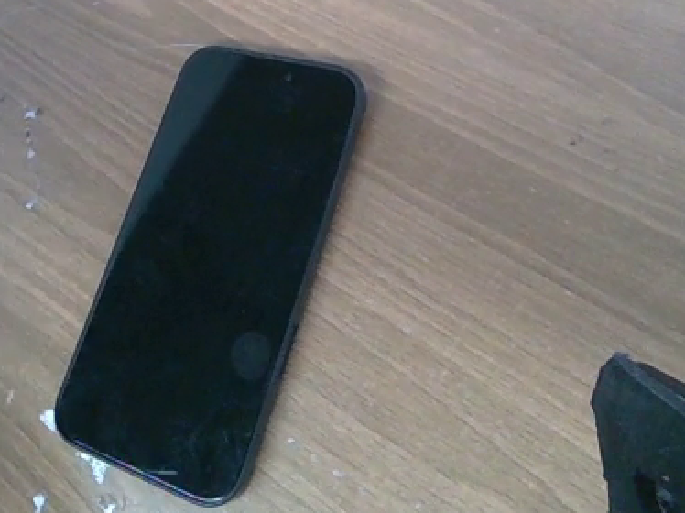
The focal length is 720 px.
Along the camera's viewing axis, the phone at [176, 365] is 230mm out.
